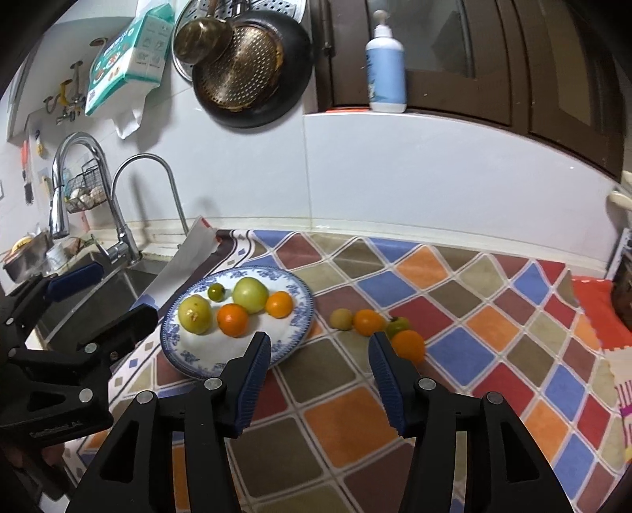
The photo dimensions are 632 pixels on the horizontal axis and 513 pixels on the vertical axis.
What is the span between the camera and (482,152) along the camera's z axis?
284 millimetres

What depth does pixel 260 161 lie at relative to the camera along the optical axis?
399 mm

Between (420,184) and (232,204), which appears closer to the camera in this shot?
(420,184)

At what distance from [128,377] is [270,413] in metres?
0.206

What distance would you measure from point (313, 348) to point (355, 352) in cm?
4.9

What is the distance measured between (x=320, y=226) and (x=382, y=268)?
0.136 metres

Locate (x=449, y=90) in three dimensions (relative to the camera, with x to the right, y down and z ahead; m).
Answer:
(0.228, -0.317, 0.291)

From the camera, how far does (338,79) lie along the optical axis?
0.336 m

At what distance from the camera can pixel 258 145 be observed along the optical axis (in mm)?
381

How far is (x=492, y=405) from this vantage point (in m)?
0.057

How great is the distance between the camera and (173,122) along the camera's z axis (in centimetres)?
38.0

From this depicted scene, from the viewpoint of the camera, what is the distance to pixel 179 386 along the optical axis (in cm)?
22.6

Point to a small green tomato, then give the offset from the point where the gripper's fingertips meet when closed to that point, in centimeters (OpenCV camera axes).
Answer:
(398, 326), offset (8.9, 2.6, 13.4)

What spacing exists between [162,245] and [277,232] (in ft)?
1.187

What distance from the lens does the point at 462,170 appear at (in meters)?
0.312

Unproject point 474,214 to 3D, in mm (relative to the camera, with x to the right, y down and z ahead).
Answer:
(264, -97, 344)

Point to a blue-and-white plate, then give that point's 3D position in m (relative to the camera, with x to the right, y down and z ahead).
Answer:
[190, 355], at (-0.158, 0.103, 0.256)

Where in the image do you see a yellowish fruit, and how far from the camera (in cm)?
[341, 319], 28.7 cm

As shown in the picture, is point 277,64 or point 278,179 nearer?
point 277,64
